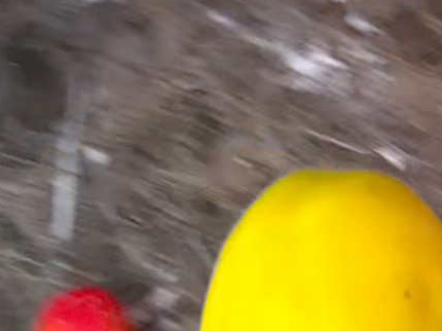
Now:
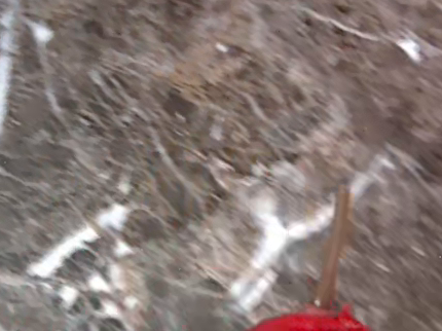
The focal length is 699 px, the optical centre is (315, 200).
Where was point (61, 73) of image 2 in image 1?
[113, 187]
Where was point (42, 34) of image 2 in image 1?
[97, 157]
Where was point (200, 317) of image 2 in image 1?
out of view
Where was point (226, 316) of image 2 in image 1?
out of view
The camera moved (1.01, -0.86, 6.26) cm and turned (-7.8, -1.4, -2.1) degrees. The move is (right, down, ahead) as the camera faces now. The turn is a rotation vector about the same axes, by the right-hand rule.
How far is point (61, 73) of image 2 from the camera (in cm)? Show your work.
In image 1: (113, 187)
Lens distortion: small, but non-square pixels can throw off triangulation
Depth by eye ≈ 26.3 cm
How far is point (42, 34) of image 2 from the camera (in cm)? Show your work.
In image 1: (97, 157)
Lens distortion: small, but non-square pixels can throw off triangulation
Depth by eye ≈ 26.9 cm
